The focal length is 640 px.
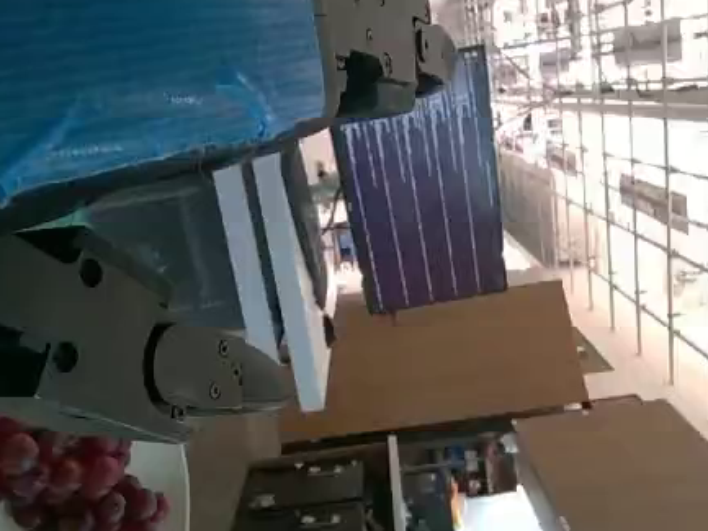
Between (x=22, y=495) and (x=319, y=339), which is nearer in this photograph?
(x=22, y=495)

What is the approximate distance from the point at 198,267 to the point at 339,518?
5.252ft

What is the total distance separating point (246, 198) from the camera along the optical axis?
4.450 feet

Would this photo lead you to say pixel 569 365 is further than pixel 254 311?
Yes

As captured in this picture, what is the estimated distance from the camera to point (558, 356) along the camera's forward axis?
3674 millimetres

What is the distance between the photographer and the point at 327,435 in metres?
3.494

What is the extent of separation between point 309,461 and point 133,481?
301.3cm

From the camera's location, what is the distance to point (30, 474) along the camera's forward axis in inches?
12.64

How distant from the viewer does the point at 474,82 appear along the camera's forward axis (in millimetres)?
1443

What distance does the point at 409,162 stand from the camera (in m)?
1.503

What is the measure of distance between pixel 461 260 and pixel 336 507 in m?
1.734

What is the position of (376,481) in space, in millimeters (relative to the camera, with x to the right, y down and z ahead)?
(111, 1051, 3100)

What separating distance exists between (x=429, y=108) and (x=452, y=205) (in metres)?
0.237

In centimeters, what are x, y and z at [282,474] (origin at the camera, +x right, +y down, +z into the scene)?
(-35.4, 103.0, 312.5)

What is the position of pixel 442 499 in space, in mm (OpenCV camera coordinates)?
(422, 1119, 3045)

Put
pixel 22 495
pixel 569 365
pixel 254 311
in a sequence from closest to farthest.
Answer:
1. pixel 22 495
2. pixel 254 311
3. pixel 569 365

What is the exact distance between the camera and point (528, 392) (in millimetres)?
3531

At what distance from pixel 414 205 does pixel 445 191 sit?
0.079 m

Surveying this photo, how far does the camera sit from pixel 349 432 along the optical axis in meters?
3.490

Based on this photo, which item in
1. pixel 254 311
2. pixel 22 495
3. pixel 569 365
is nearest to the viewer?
pixel 22 495

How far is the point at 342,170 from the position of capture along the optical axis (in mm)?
1504

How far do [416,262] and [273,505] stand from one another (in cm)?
179.7

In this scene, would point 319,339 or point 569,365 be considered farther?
point 569,365
